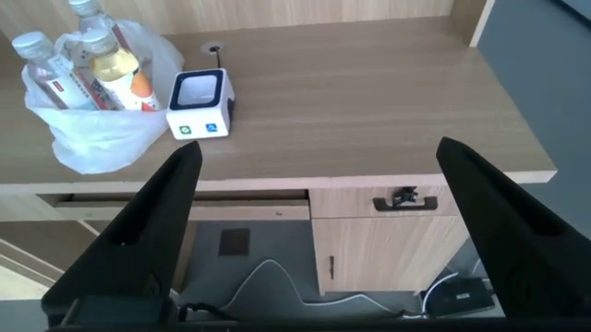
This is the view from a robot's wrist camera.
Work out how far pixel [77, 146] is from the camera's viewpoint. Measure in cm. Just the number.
43.0
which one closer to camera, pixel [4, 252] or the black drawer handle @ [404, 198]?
black drawer handle @ [404, 198]
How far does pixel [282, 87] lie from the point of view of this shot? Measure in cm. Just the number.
56.3
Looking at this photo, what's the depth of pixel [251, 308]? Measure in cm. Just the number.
94.9
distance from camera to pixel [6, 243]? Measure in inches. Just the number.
29.7
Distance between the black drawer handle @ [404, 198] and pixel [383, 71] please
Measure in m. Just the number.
0.252
